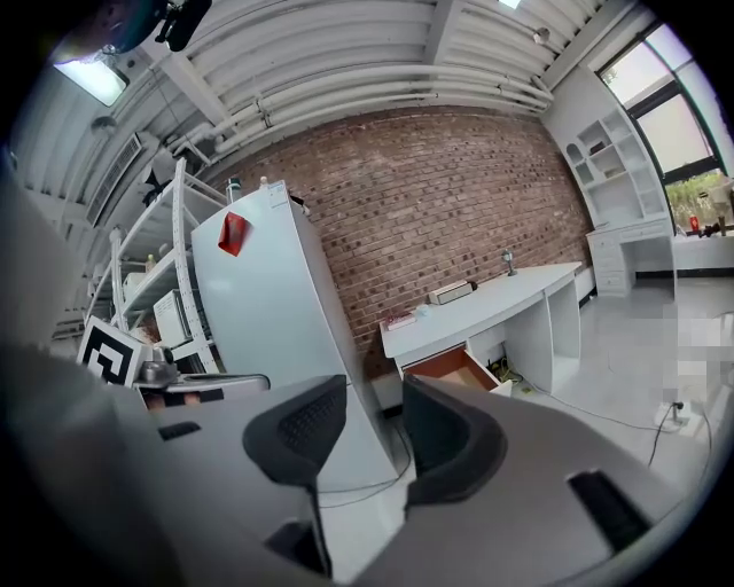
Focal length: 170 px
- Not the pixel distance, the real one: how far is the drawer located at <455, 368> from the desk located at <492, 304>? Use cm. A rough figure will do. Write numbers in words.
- thirty-four centimetres
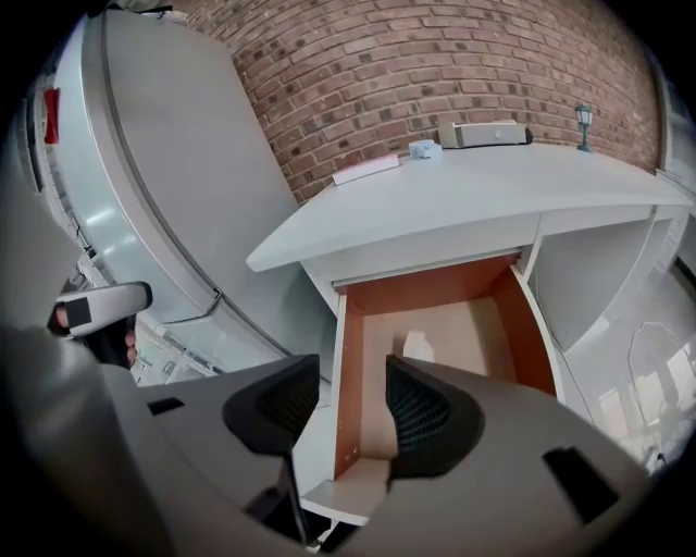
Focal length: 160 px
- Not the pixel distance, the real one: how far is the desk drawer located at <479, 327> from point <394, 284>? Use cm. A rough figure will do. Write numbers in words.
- eighteen centimetres
